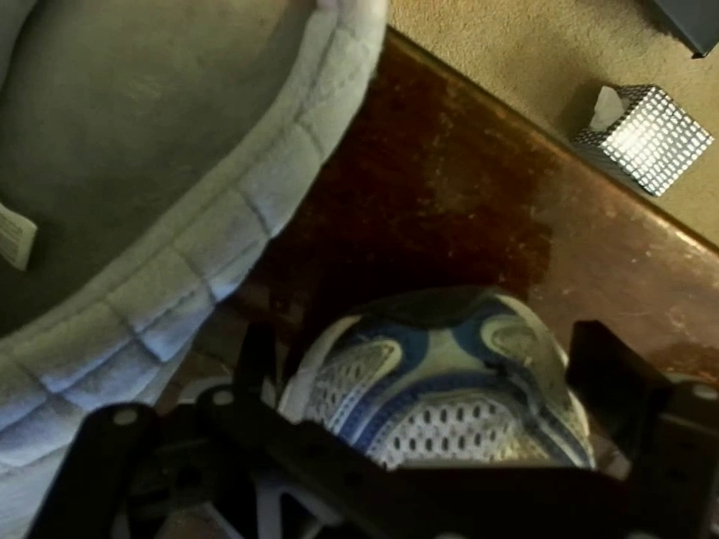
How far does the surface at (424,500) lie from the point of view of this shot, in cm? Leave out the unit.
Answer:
7.6
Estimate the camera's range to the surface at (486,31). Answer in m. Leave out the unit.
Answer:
0.861
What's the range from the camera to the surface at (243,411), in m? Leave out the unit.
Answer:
0.107
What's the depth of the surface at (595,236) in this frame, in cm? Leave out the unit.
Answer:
17.9
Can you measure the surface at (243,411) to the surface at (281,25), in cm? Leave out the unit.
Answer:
8.5
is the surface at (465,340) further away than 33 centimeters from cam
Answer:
nope
